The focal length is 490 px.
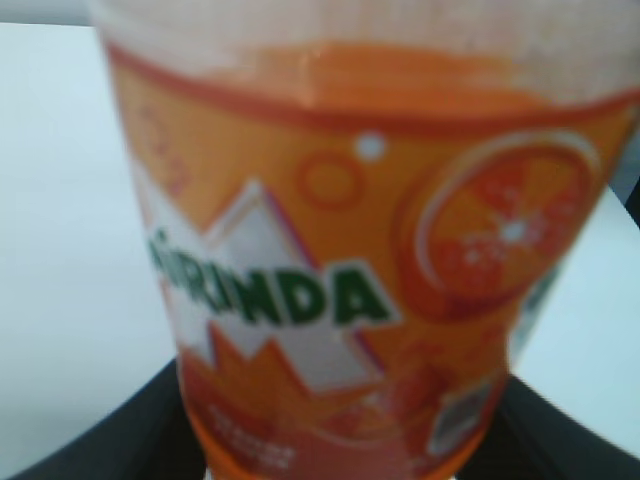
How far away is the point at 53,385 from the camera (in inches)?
7.32

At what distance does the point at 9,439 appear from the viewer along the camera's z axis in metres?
0.169

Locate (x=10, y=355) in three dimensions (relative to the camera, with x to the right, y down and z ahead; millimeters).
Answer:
(-121, 52, 195)

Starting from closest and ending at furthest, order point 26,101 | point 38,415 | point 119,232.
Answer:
1. point 38,415
2. point 119,232
3. point 26,101

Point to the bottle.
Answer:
[351,290]

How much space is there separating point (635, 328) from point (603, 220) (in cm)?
7.9

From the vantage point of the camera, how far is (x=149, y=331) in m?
0.209

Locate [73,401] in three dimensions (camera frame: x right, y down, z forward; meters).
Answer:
(-0.090, 0.065, 0.182)

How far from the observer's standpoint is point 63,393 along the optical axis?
0.184 metres

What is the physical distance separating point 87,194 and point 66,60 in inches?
7.70

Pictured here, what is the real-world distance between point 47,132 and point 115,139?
0.149 feet

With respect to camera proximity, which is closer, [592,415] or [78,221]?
[592,415]

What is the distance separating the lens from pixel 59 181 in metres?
0.286

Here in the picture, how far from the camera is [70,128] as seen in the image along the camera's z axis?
33.1 centimetres

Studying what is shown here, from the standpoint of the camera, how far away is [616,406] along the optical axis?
0.632ft

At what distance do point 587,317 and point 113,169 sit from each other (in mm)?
268

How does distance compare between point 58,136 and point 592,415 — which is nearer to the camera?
point 592,415

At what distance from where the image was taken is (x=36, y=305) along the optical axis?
8.53 inches
